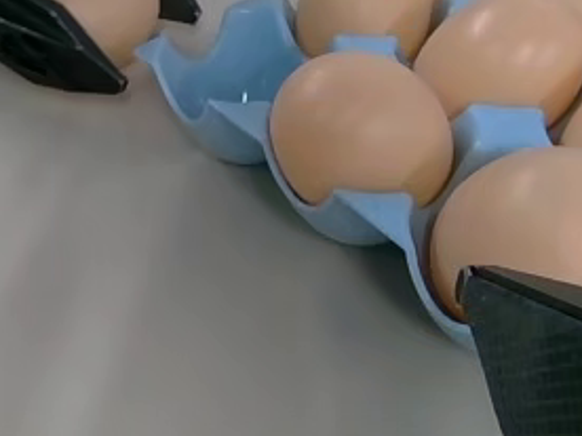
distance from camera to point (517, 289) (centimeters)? Around 9.7 cm.
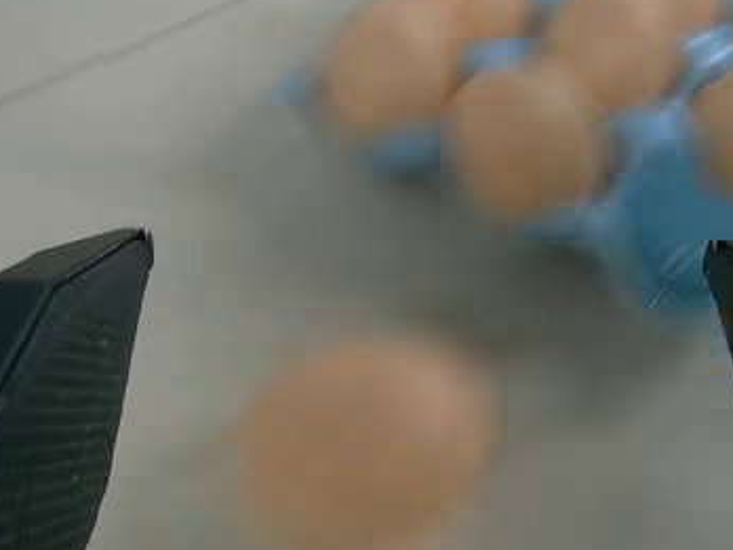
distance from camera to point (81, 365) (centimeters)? Around 7.8 cm.
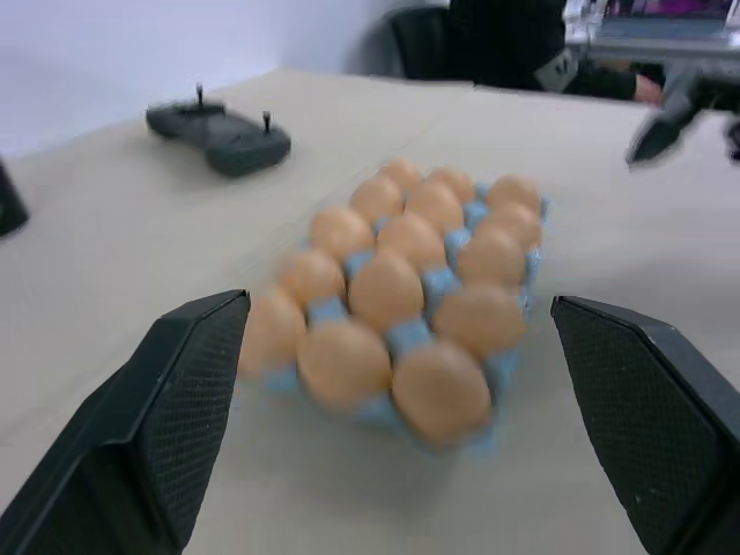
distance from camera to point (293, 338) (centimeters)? Around 21.6 cm.
